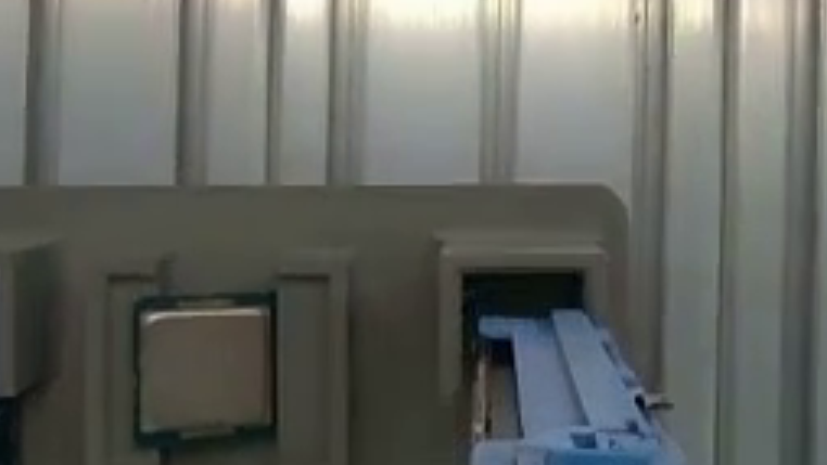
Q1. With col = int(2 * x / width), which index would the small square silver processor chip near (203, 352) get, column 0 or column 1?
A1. column 0

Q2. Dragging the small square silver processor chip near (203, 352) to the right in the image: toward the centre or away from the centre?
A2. toward the centre

